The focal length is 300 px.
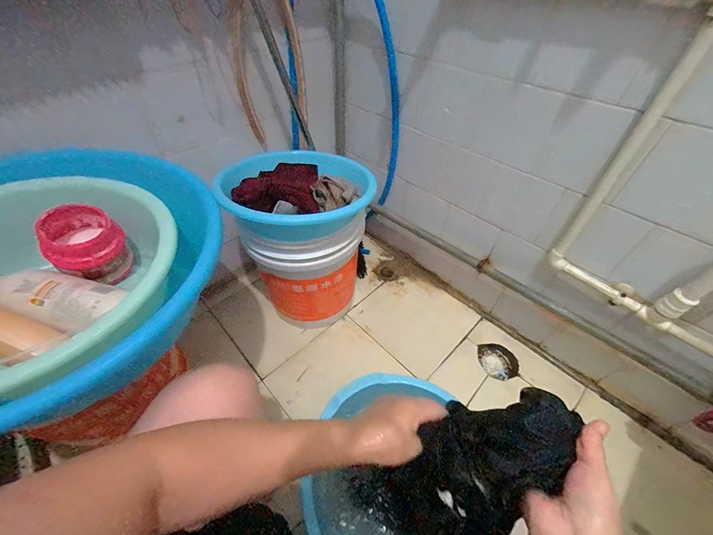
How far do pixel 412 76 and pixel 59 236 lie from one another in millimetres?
747

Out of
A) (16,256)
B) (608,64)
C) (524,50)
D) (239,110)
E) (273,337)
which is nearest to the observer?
(608,64)

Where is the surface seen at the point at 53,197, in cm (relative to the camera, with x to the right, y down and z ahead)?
(-50.8, -11.7, 50.4)

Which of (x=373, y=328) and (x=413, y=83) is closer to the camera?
(x=413, y=83)

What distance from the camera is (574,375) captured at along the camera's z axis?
2.659 ft

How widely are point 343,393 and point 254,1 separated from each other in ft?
2.662

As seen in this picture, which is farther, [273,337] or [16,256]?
[273,337]

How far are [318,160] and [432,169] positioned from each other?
0.303 metres

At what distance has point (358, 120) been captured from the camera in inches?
35.09

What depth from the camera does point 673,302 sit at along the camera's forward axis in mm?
529

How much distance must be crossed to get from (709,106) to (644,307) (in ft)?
1.113

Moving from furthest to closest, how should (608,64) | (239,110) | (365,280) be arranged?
(365,280) → (239,110) → (608,64)

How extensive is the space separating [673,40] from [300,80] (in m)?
0.688

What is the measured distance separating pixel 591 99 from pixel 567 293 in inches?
15.69

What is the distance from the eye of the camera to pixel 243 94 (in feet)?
2.390

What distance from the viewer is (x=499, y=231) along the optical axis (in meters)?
0.756

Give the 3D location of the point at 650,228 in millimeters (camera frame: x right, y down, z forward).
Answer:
(513, -67, 521)

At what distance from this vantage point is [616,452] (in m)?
0.693

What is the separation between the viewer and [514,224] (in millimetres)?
719

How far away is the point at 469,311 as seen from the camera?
0.940 m

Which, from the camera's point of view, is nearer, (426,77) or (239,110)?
(426,77)

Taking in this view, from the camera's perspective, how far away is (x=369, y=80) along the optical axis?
0.798m

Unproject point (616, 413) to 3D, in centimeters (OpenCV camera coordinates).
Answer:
(64.5, 36.1, 74.0)
